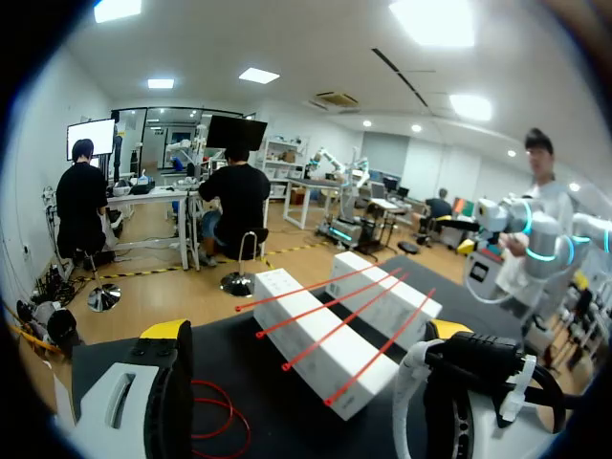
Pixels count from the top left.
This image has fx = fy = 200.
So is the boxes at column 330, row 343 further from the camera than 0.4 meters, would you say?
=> No.
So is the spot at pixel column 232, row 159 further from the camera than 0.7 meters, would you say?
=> Yes.
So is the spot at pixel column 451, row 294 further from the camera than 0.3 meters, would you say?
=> Yes.
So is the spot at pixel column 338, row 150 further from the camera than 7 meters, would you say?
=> No.
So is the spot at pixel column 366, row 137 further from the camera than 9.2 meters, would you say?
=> No.
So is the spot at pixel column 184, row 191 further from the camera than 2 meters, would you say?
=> No.
